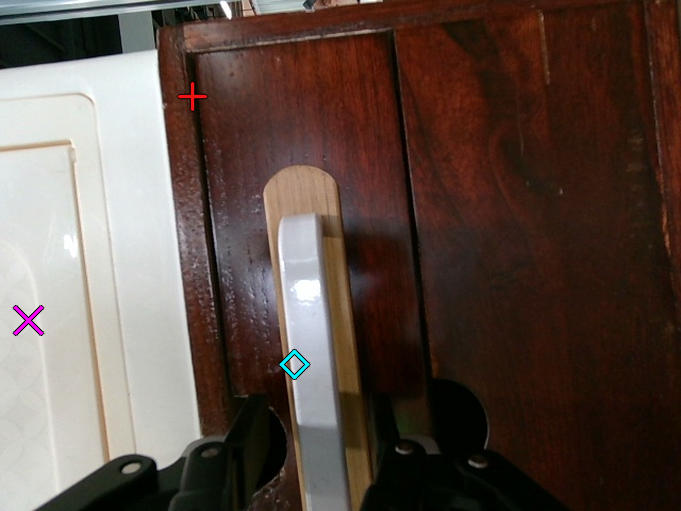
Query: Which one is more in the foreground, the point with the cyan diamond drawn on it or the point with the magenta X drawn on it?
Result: The point with the cyan diamond drawn on it
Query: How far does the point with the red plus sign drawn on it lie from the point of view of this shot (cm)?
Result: About 16.5 cm
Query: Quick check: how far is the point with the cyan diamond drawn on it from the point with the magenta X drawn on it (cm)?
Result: About 12.1 cm
